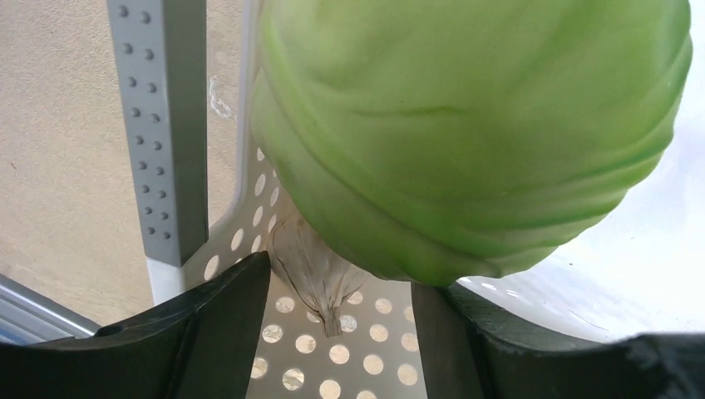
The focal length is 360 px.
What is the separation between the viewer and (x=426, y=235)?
7.6cm

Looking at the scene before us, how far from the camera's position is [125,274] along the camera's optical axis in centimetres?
24.1

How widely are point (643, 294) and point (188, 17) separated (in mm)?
213

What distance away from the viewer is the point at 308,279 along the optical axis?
5.70 inches

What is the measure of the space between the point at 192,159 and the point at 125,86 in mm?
20

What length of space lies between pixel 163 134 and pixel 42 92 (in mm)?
158

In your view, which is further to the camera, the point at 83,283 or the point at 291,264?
the point at 83,283

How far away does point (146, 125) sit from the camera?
0.251 feet

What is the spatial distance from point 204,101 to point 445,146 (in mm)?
56

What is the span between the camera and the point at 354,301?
162 mm

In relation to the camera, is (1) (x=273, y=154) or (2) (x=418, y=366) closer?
(1) (x=273, y=154)

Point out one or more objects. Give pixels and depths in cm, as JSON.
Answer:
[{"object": "green cabbage", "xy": [465, 125], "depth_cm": 6.1}]

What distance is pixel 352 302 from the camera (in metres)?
0.161

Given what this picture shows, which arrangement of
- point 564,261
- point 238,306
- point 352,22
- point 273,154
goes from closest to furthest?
point 352,22
point 273,154
point 238,306
point 564,261

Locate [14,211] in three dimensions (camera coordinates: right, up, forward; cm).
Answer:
(-22.2, -0.7, 23.0)

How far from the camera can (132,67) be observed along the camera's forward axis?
70 mm

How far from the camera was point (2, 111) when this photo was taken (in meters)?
0.190

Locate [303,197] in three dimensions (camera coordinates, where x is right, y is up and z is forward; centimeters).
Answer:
(-1.3, 0.1, 8.4)
